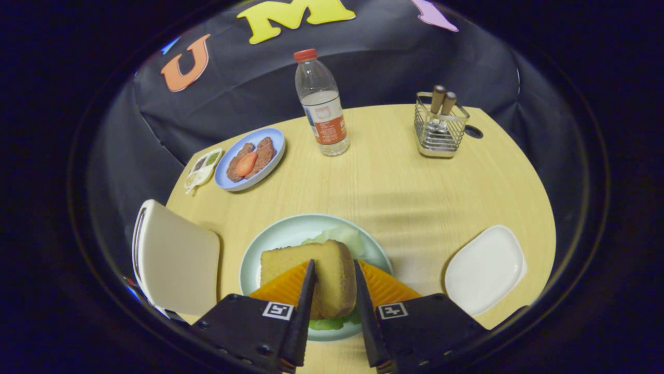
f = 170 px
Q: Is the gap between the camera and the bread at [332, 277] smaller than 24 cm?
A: Yes
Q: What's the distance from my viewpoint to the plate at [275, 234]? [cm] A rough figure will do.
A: 22
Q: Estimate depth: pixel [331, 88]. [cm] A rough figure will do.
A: 20
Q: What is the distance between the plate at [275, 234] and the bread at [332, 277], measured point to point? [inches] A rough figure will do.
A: 5
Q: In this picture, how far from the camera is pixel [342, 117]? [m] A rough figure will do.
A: 0.26
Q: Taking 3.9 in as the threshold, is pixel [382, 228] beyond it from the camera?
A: Yes
